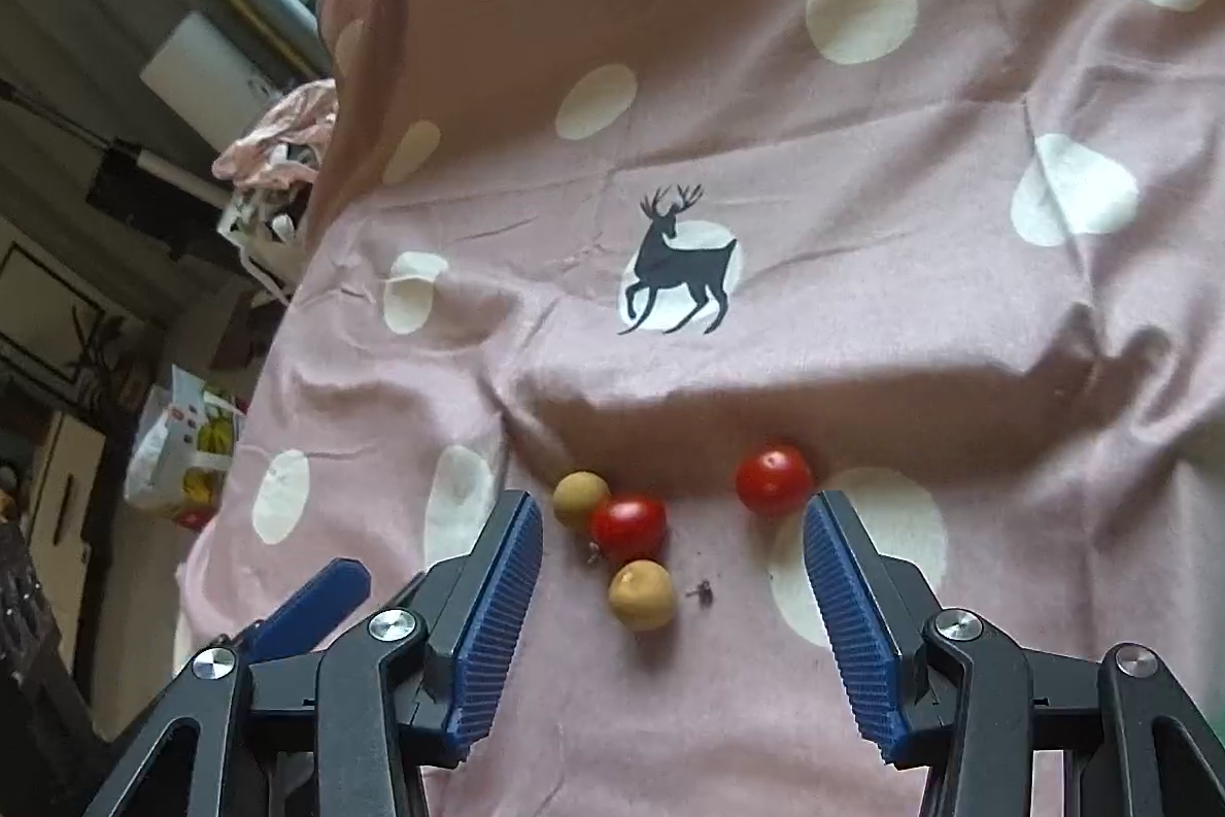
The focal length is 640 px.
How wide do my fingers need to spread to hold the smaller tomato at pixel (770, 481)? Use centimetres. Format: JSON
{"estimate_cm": 2.9}
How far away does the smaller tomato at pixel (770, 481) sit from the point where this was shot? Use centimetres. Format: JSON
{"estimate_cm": 23.0}
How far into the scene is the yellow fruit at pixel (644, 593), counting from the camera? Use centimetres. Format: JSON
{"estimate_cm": 22.8}
